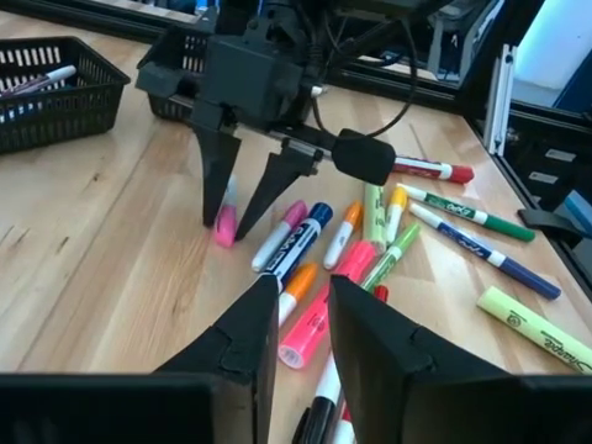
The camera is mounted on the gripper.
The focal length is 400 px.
the surface at <24, 122> depth estimate ... 29.6 cm
the surface at <212, 128> depth estimate ... 26.9 cm
the surface at <477, 246> depth estimate ... 35.1 cm
